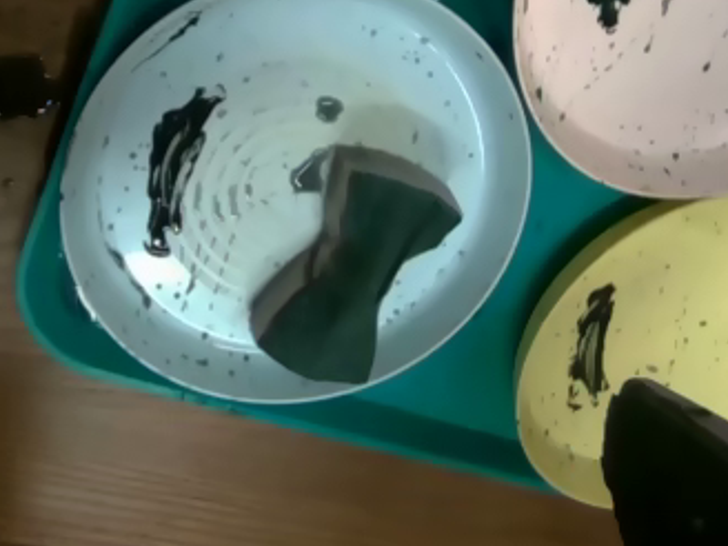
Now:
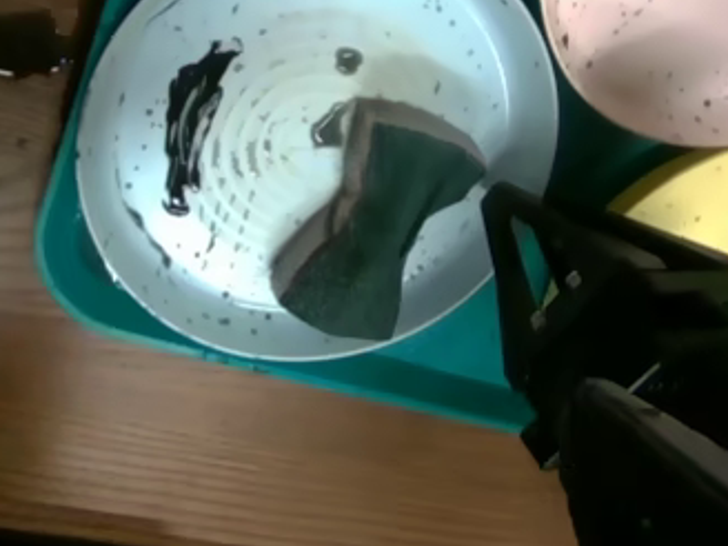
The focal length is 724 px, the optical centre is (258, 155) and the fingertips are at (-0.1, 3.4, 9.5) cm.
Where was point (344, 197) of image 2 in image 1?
[323, 242]
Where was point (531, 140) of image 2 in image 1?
[505, 189]
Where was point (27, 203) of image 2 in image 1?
[9, 241]
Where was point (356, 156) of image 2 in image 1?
[335, 201]
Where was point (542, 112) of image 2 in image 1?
[516, 162]
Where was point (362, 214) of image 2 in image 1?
[341, 258]
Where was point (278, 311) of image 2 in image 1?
[256, 353]
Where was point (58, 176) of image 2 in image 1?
[42, 216]
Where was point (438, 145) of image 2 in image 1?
[414, 192]
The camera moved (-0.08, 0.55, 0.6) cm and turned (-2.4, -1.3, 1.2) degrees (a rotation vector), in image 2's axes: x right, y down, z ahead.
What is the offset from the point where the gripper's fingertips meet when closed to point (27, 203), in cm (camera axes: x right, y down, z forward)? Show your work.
In image 1: (9, 241)
Lens distortion: small
Without the rotation = (9, 241) rotated by (2.4, 1.3, -1.2) degrees = (30, 215)
Shift in y = 215 − 203 = 12 px
Pixels from centre = 215 − 155 = 60 px
Depth = (focal length × move down − pixels from centre × move ahead) / shift = (724 × 0.55 − 60 × 0.6) / 12 = (398.2 − 36) / 12 = 362.2 / 12 = 30.2 cm
Right of the camera = (x − centre x) × depth / focal length = (27 − 258) × 30.2 / 724 = -9.6 cm
Down from the camera = (y − centre y) × depth / focal length = (203 − 155) × 30.2 / 724 = 2.0 cm
From the fingertips = (right, down, depth) − fingertips = (-9.6, 2.0, 30.2) − (-0.1, 3.4, 9.5) = (-9.5, -1.4, 20.7) cm
Is that point where the fingertips would close? no
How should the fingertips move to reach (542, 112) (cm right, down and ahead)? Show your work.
In image 1: (516, 162)
Lens distortion: small
Without the rotation = (516, 162) rotated by (2.4, 1.3, -1.2) degrees = (535, 126)
Shift in y = 126 − 112 = 14 px
Pixels from centre = 126 − 155 = -29 px
Depth = (focal length × move down − pixels from centre × move ahead) / shift = (724 × 0.55 − (-29) × 0.6) / 14 = (398.2 − (-17.4)) / 14 = 415.6 / 14 = 29.7 cm
Right of the camera = (x − centre x) × depth / focal length = (542 − 258) × 29.7 / 724 = 11.7 cm
Down from the camera = (y − centre y) × depth / focal length = (112 − 155) × 29.7 / 724 = -1.8 cm
From the fingertips = (right, down, depth) − fingertips = (11.7, -1.8, 29.7) − (-0.1, 3.4, 9.5) = (11.8, -5.2, 20.2) cm
Is that point where the fingertips would close? no
